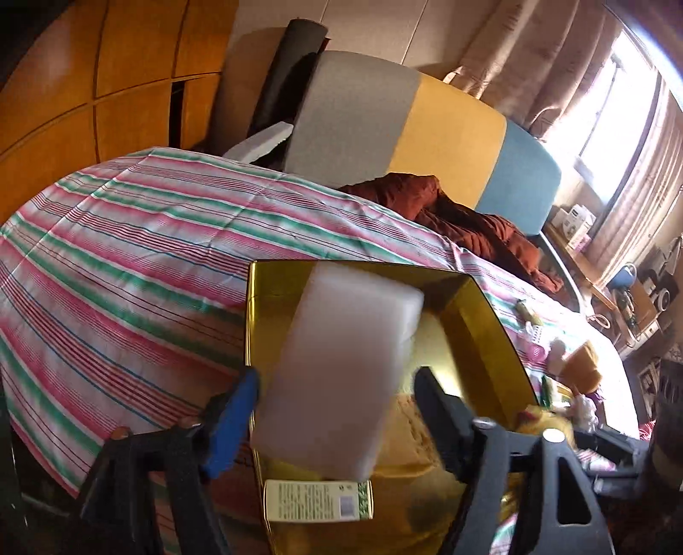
Q1. How far is the point at 120,275 away from the point at 385,330? Give it in mm. Tell me briefly.
A1. The distance is about 301mm.

Q2. What's the camera depth reading for the point at 291,494? Give it in mm. Tell me briefly.
A2. Around 130mm.

Q3. Report the point-to-point distance between the point at 331,415 and the point at 210,121. Give it in mm. Tell me briefly.
A3. Roughly 1367mm in a straight line.

